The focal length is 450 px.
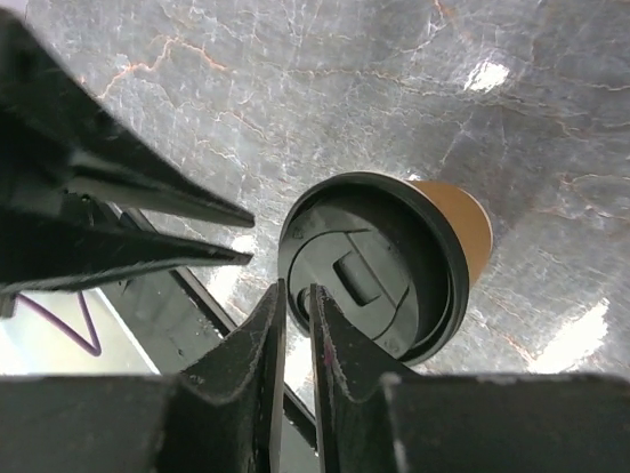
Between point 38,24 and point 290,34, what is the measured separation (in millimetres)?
400

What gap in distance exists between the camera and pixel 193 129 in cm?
38.7

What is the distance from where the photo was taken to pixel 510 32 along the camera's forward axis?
8.96 inches

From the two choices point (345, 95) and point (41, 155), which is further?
point (345, 95)

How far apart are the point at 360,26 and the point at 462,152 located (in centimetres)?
10.2

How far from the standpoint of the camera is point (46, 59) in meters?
0.11

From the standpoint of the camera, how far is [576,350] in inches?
9.33

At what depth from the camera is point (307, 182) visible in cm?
32.3

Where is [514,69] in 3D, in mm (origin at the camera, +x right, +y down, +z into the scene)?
(102, -86, 230)

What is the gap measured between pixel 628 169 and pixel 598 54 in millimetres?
55

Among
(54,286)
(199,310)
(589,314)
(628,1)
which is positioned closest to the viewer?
(54,286)

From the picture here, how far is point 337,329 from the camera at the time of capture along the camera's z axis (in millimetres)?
105

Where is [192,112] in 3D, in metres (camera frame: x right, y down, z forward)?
(-0.107, -0.108, 0.384)

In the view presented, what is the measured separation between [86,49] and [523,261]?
0.47m

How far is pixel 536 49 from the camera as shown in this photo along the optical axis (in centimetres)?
22.2

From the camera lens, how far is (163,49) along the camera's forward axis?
392 mm

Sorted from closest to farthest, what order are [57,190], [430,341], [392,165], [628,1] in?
[57,190] < [430,341] < [628,1] < [392,165]

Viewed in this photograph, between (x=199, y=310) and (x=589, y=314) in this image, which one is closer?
(x=589, y=314)

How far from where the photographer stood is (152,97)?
414 millimetres

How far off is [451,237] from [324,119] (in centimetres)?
16.6

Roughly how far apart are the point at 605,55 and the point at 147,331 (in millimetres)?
465

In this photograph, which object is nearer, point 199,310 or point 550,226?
point 550,226

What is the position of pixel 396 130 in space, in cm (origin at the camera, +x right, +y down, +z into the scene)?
(5.0, -6.5, 27.4)
